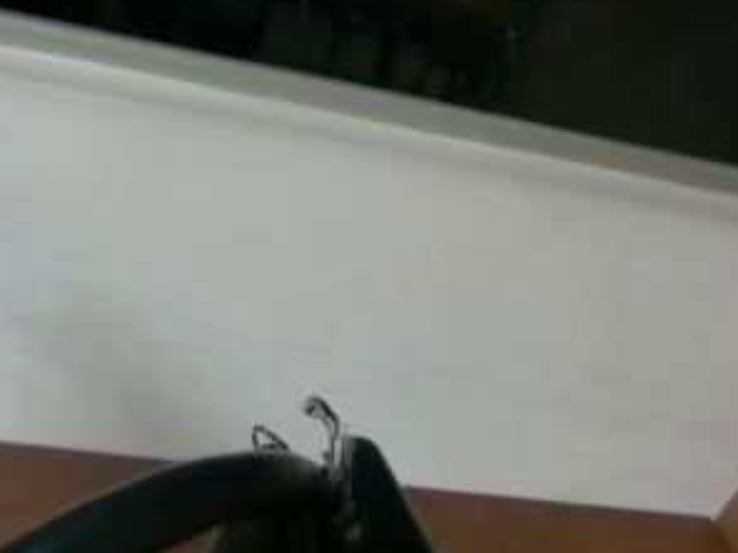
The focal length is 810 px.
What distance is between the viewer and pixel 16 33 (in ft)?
1.700

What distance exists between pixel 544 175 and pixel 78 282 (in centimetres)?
36.6

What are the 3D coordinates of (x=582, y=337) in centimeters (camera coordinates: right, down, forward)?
(18.3, 5.2, 72.4)

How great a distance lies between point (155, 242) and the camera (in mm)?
602

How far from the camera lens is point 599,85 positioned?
735 millimetres

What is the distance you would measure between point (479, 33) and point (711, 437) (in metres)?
0.458

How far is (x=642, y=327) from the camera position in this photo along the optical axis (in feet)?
2.388

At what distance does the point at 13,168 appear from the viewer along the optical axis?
0.547 m

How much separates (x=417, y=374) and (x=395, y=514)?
0.651 m

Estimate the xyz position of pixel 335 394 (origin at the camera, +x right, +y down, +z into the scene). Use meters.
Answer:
(-0.032, 0.104, 0.725)

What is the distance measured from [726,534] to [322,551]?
0.925 metres

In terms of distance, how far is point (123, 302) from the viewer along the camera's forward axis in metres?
0.630

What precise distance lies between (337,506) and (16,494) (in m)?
0.677

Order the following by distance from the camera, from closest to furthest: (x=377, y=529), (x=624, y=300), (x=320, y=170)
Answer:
(x=377, y=529), (x=320, y=170), (x=624, y=300)

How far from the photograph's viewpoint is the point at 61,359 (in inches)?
25.82

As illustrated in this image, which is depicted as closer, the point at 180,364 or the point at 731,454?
the point at 180,364

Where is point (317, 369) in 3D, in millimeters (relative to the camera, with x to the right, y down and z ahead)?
(-46, 80, 703)

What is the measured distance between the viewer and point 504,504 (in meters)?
0.829

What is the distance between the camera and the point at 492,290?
0.678 m

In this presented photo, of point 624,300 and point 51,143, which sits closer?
point 51,143

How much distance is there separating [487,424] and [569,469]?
11.6 centimetres

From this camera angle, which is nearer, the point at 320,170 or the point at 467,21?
the point at 320,170

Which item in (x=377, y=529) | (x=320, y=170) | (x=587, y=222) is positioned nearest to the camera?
(x=377, y=529)
